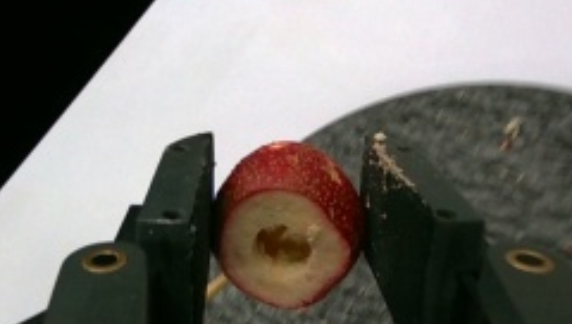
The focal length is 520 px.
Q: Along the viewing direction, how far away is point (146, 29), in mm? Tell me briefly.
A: Point (146, 29) appears at a camera distance of 528 mm.
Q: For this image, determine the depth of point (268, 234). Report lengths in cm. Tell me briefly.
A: From the lens, point (268, 234) is about 9.6 cm away.
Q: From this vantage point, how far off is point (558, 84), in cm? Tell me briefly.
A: From the viewpoint of this photo, point (558, 84) is 23.5 cm away.
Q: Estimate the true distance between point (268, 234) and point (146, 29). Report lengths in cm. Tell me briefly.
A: The straight-line distance between point (268, 234) and point (146, 29) is 47.9 cm.
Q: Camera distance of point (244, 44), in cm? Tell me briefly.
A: From the viewpoint of this photo, point (244, 44) is 40.3 cm away.
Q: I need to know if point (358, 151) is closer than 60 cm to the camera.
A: yes
